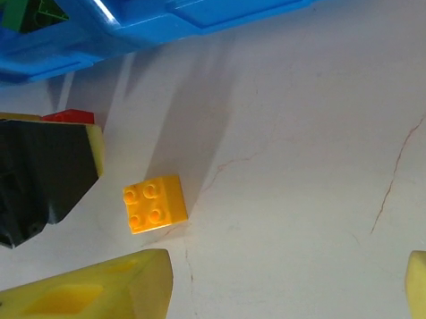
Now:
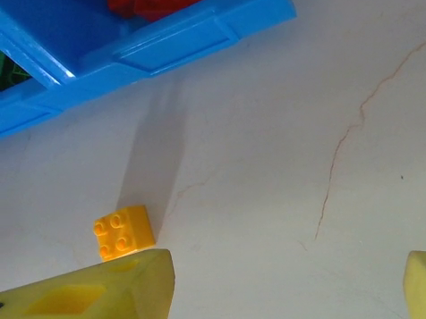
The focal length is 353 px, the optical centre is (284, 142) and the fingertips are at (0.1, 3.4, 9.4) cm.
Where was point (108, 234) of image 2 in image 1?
[140, 204]
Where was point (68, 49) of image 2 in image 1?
out of view
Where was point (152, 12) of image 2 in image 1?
out of view
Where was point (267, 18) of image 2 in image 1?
out of view
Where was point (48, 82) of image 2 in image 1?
[87, 27]
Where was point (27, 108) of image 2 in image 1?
[58, 54]
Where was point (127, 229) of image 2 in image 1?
[161, 200]
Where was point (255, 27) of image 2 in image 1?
out of view
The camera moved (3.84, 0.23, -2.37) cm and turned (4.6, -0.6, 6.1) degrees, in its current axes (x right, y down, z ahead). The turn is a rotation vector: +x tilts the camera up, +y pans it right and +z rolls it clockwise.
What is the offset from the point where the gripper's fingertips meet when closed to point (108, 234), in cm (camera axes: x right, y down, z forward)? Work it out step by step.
Match in image 1: (140, 204)
Lens distortion: small
Corrected for the turn = (140, 204) rotated by (-4.6, 0.6, -6.1) degrees = (151, 248)
Shift in x = 151 − 108 = 43 px
Pixels from centre = 151 − 284 = -133 px
Depth = (focal length × move right − pixels from centre × move ahead) ÷ shift = (353 × 3.84 − (-133) × (-2.37)) ÷ 43 = (1355.52 − 315.21) ÷ 43 = 1040.31 ÷ 43 = 24.2 cm
Right of the camera ≈ -12.2 cm
Down from the camera ≈ 6.4 cm
Offset = (right, down, depth) − fingertips = (-12.2, 6.4, 24.2) − (0.1, 3.4, 9.4) = (-12.3, 3.0, 14.8) cm
Would the fingertips close on that exact spot? no
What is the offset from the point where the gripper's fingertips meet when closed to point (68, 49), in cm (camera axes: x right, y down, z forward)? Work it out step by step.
Match in image 1: out of view, so can't triangulate
Depth ≈ 22.2 cm
Right of the camera ≈ -13.8 cm
Down from the camera ≈ -5.9 cm
Offset = (right, down, depth) − fingertips = (-13.8, -5.9, 22.2) − (0.1, 3.4, 9.4) = (-13.9, -9.3, 12.8) cm
Would the fingertips close on that exact spot? no
